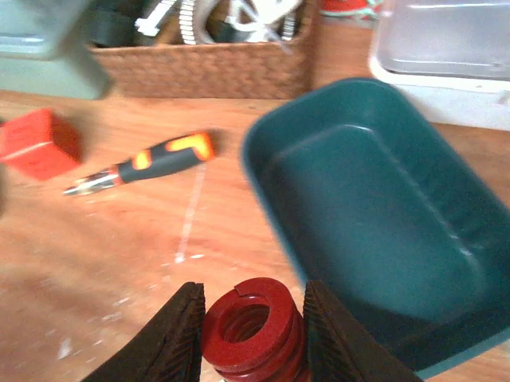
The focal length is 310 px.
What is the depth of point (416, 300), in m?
0.270
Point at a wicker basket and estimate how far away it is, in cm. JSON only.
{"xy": [208, 67], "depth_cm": 34.7}
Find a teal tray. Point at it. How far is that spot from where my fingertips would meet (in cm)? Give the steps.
Where the fingertips would meet: at (255, 296), depth: about 9.6 cm
Teal tray: at (382, 239), depth: about 29.6 cm
Forward = object depth - fingertip depth = 29.6 - 9.6 = 20.0 cm
Right of the fingertips: about 12.4 cm
Down from the fingertips: about 1.5 cm
Distance = sqrt(forward^2 + right^2 + down^2) = sqrt(20.0^2 + 12.4^2 + 1.5^2) = 23.6 cm
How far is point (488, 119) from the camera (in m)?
0.309
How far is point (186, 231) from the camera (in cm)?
33.8
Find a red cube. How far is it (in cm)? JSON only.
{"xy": [36, 143], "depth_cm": 34.8}
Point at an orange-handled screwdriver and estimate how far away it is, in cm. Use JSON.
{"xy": [152, 163], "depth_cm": 34.4}
